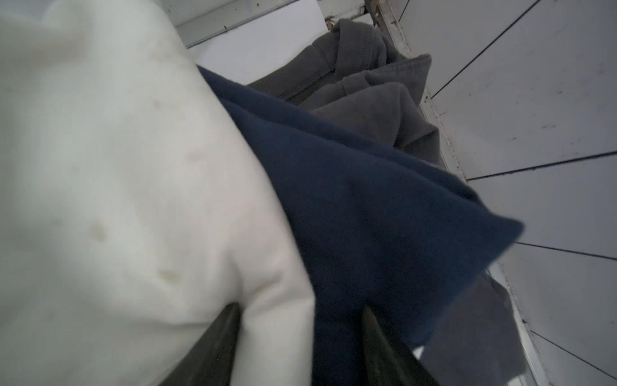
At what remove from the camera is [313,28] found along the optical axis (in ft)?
0.593

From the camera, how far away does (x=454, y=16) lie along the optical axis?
0.511 ft

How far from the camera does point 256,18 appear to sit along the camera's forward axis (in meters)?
0.198

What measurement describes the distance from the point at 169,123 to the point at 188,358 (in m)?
0.074

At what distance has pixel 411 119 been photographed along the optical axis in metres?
0.132

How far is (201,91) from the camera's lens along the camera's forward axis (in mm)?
84

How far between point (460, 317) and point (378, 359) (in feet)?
0.242

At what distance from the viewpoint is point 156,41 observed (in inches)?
3.34

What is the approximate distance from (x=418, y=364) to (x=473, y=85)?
183 millimetres

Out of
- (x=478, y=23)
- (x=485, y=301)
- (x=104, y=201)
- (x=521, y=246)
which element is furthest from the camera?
(x=521, y=246)

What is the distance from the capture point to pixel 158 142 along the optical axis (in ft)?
0.264

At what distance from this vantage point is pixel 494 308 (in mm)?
118

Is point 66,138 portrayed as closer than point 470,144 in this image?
Yes

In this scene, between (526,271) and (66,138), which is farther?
(526,271)

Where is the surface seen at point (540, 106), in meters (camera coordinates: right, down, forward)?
(0.141, -0.046, 0.127)

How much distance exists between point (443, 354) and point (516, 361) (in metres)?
0.047

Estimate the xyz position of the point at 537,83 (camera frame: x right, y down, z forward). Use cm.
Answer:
(13.6, -5.8, 12.4)
